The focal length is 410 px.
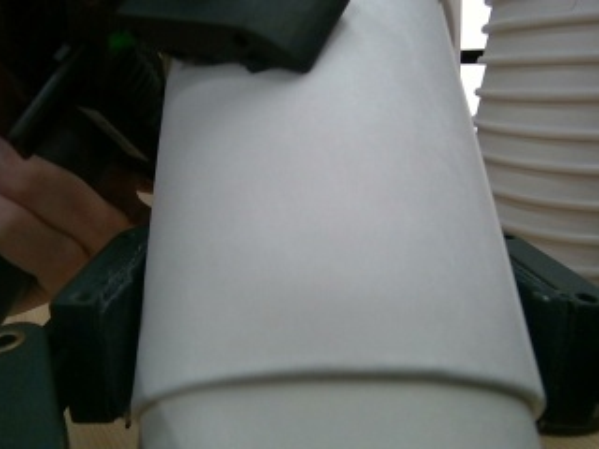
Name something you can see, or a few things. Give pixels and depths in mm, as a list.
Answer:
- cup [321, 216]: 60 mm

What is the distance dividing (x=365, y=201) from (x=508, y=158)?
0.147 meters

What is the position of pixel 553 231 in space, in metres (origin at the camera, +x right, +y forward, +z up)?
(0.106, 0.177, -0.003)

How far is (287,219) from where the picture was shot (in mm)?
61

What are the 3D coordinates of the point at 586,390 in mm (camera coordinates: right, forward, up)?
(49, 71, -28)

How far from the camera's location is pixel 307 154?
2.54 inches

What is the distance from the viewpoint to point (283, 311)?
0.056 meters

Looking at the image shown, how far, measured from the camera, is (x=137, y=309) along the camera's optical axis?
0.074 metres

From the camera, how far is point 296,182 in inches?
2.47

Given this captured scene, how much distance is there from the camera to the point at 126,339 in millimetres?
70

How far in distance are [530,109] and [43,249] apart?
187 mm

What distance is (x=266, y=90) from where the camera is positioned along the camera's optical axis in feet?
0.235

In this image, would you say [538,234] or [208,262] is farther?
[538,234]

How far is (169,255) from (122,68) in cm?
8.0

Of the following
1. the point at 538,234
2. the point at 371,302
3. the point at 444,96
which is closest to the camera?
the point at 371,302

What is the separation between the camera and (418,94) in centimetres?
7.3

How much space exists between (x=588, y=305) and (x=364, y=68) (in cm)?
5.4

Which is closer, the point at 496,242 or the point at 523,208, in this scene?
the point at 496,242
